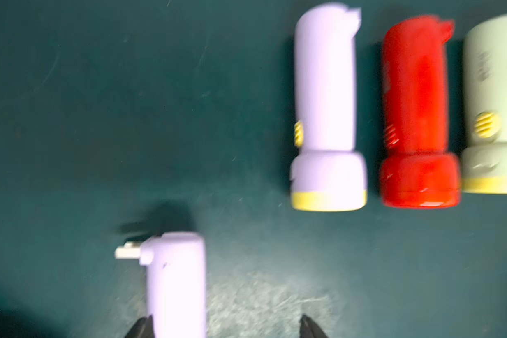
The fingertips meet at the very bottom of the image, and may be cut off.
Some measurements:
Would the hand remain short of the lilac flashlight at pixel 177,316 following a 4 in forward move along its axis? Reply YES or NO.
NO

How far left/right must the TCP travel to sit in line with the lilac flashlight at pixel 177,316?
1.1 in to the left, roughly.

